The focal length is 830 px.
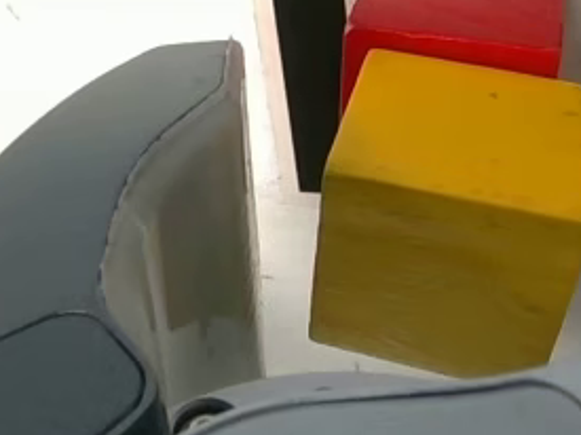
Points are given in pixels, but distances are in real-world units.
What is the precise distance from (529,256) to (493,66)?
4.3 cm

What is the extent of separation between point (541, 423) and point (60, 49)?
0.640ft

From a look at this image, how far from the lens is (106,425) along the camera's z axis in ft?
0.218

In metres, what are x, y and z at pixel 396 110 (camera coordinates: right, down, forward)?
(0.018, -0.018, 0.141)

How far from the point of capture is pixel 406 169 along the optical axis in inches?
5.07

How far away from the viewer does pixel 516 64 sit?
0.500ft

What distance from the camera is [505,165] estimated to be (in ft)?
0.428

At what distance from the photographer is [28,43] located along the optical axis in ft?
0.746

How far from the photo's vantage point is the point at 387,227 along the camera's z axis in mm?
132

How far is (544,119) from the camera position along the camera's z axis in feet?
0.458

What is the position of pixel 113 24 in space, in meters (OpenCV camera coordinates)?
(-0.048, -0.052, 0.216)

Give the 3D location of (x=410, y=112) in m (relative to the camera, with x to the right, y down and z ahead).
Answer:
(0.020, -0.018, 0.141)

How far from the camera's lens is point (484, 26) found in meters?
0.156

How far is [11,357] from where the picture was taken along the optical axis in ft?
0.235

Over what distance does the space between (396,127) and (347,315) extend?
3.3 cm
